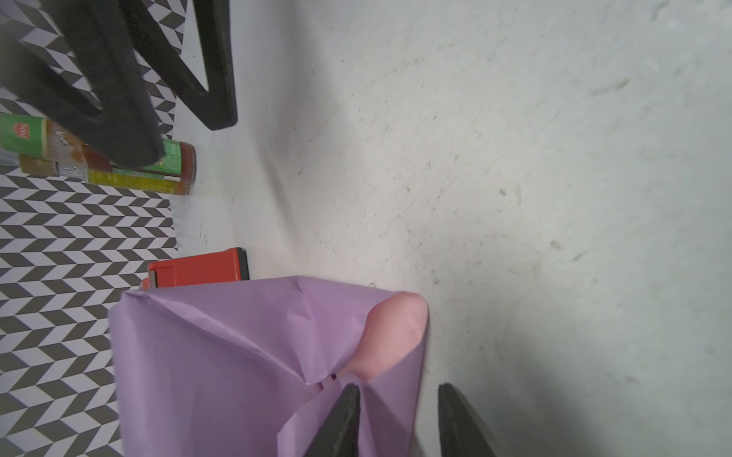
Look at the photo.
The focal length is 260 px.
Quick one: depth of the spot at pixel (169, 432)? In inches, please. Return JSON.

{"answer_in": 3.6}

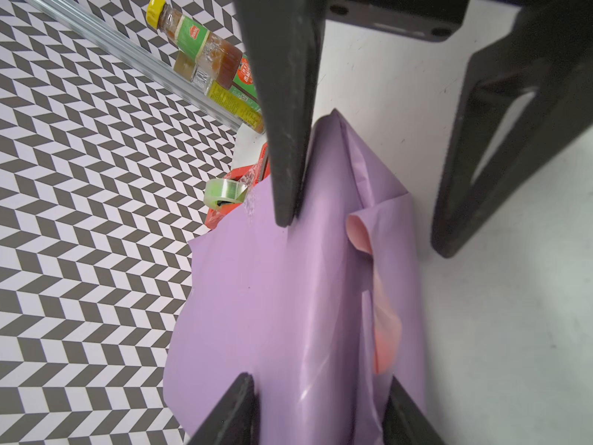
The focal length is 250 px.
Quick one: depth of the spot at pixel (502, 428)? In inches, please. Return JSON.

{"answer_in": 3.6}

